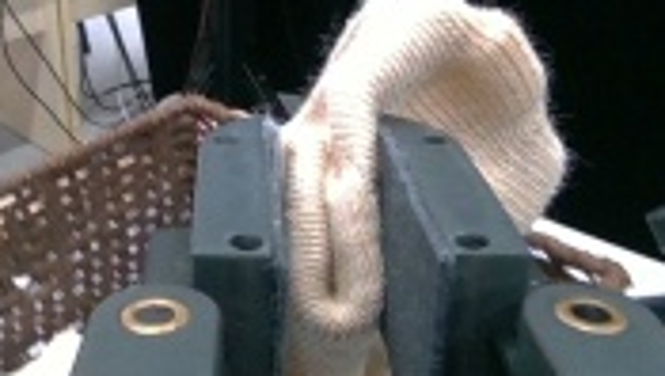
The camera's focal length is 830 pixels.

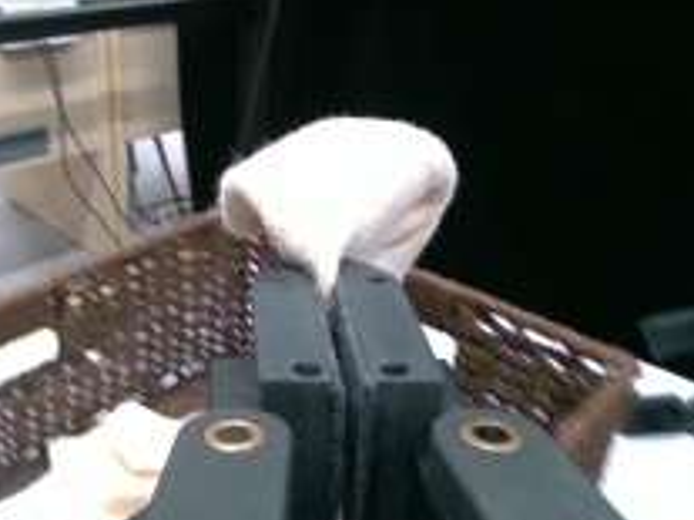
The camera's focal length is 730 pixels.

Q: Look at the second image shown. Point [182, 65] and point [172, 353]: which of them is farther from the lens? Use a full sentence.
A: From the camera's viewpoint, the farther of point [182, 65] and point [172, 353] is point [182, 65].
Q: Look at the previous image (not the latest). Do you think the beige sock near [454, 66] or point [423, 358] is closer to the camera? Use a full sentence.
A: Looking at the beige sock near [454, 66] and point [423, 358], the camera sits closer to point [423, 358].
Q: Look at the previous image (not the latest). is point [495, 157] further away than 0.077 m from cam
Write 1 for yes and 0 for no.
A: 1
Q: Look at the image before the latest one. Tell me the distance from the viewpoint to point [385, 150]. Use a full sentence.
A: Point [385, 150] appears at a camera distance of 0.099 m.
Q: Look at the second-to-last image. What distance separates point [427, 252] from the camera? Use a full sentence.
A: The distance from the camera to point [427, 252] is 0.083 m.
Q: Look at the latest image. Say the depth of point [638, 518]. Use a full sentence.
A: The distance from the camera to point [638, 518] is 0.441 m.
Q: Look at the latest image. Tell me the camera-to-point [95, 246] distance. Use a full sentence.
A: Along the camera's viewing axis, point [95, 246] is 1.860 m out.
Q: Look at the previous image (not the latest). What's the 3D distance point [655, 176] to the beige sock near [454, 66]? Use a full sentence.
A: The real-world distance between point [655, 176] and the beige sock near [454, 66] is approximately 1.315 m.
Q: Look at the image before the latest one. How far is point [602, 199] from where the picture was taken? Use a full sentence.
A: The range from the camera to point [602, 199] is 1.419 m.
